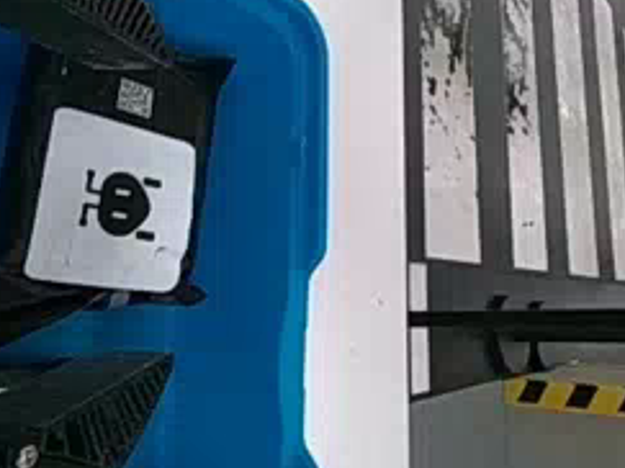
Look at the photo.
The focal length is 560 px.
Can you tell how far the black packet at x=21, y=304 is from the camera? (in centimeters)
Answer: 19.5 cm
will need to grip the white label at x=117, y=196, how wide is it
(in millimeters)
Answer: 60 mm
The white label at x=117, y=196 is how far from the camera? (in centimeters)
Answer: 21.8 cm
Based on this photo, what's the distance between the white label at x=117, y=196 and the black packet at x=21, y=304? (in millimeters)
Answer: 50 mm
